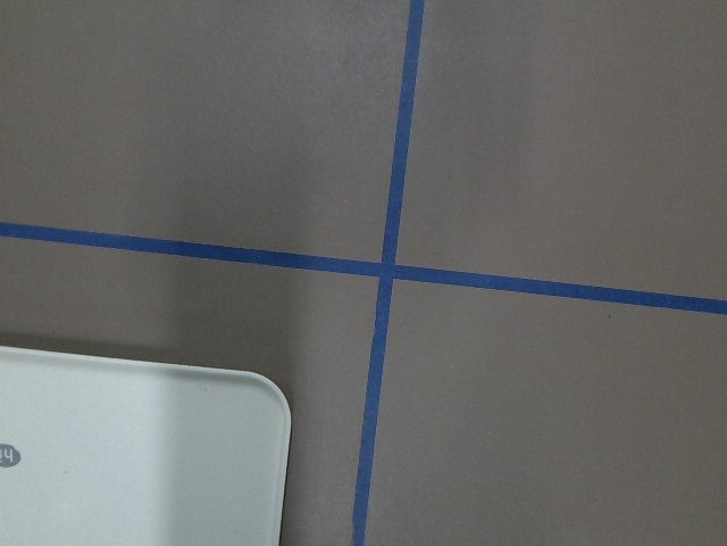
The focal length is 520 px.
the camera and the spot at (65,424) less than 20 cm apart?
no
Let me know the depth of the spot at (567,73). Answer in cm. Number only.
37.9
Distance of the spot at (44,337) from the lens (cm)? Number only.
37.3
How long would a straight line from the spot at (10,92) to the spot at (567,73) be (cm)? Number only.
40.0
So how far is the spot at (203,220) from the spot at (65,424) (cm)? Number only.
17.5
